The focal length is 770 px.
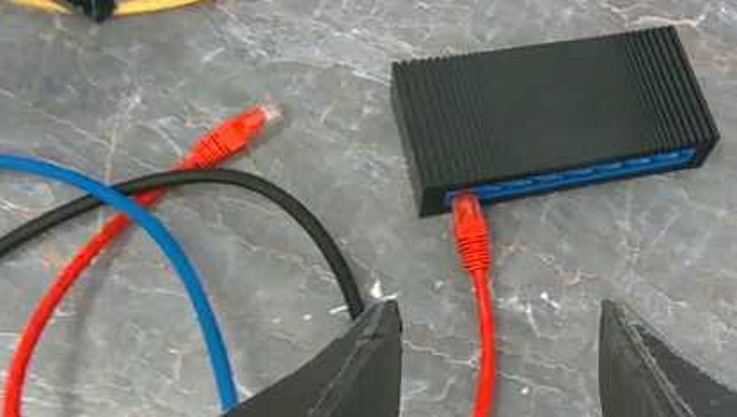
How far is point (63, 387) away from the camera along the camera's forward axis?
0.319m

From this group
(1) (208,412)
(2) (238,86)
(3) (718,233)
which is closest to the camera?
(1) (208,412)

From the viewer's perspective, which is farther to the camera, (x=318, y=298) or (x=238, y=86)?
(x=238, y=86)

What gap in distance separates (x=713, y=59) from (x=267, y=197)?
0.236m

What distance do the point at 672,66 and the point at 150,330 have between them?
0.258 m

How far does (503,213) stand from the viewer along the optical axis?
0.344 m

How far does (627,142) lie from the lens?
328mm

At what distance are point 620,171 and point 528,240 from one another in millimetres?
54

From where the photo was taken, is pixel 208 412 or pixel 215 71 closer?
pixel 208 412

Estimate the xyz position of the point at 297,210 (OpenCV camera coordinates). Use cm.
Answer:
(-2.8, 0.1, 32.9)

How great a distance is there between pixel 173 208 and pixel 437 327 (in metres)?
0.125

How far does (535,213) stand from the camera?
34.4cm

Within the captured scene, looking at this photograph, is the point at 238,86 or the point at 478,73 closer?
the point at 478,73

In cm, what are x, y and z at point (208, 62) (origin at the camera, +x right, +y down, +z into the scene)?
(-7.3, -6.8, 38.3)

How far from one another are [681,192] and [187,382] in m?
0.233

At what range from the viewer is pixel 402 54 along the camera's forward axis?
38.4 cm

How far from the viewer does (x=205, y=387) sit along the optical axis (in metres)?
0.316

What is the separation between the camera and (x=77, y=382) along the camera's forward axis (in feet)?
1.048

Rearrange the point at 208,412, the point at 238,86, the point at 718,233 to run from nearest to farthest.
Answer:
the point at 208,412
the point at 718,233
the point at 238,86

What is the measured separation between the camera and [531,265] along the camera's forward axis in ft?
1.095

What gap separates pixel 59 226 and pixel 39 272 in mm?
21

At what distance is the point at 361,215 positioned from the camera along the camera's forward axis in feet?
1.137

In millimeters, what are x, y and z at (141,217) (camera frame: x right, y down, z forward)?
(-88, 4, 325)
